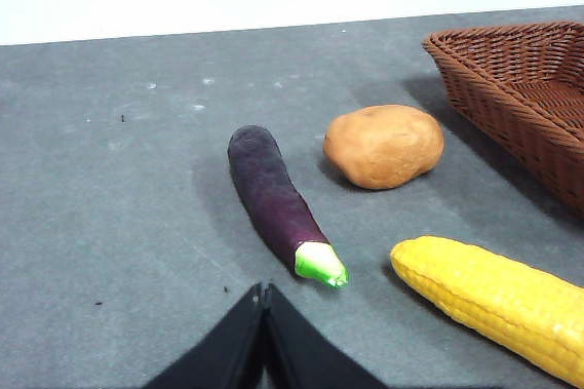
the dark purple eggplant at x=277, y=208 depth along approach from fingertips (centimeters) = 15
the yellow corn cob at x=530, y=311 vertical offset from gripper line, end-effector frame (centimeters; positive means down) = 5
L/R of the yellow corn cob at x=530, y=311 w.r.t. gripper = right
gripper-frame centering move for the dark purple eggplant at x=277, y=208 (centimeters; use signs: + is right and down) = [1, 3]
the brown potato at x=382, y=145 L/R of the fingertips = right
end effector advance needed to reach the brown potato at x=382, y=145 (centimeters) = 21
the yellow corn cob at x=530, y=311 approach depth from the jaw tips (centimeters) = 7
